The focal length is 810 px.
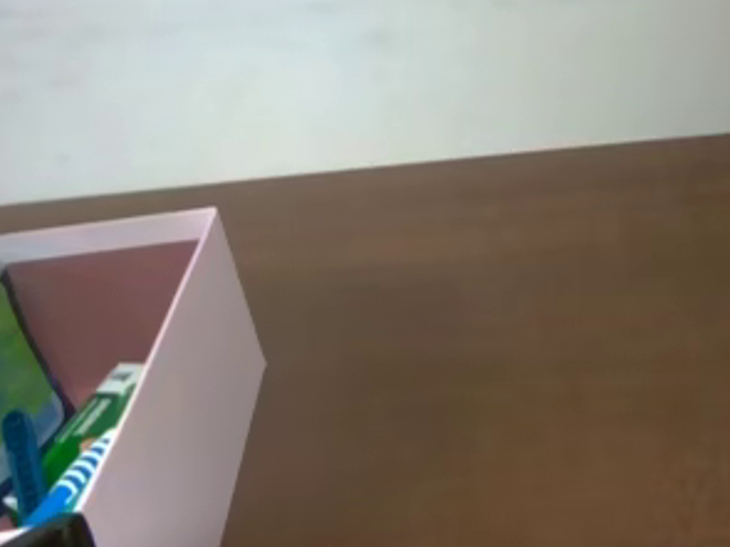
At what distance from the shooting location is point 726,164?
0.538 m

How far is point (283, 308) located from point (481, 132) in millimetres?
232

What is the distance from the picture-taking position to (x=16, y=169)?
2.274 ft

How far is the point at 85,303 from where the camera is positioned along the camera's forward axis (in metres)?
0.417

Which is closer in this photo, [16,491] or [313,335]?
[16,491]

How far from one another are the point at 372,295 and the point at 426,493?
0.165 metres

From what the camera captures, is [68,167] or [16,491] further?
[68,167]

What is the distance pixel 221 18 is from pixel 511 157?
0.775 ft

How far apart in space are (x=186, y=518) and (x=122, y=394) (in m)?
0.098

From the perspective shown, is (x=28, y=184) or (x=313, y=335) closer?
(x=313, y=335)

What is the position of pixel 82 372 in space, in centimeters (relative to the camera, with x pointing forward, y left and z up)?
(44.1, 14.3, -5.1)

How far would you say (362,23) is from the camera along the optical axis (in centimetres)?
58.6

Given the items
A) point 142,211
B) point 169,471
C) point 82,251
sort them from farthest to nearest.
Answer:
point 142,211 > point 82,251 > point 169,471

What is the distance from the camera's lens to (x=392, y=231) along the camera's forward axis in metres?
0.542

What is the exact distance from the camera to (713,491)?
29.9 centimetres

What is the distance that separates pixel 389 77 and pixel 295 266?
0.175 metres

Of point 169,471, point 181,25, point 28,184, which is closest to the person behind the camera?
point 169,471

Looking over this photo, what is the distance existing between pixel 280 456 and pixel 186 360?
0.078 m

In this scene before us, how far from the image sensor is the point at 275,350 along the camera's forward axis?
0.448 m

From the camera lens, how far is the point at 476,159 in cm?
62.0

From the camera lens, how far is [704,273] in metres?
0.428

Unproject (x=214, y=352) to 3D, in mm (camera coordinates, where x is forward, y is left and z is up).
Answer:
(356, 62, -34)

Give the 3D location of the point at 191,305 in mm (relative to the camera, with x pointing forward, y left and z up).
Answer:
(335, 67, -13)
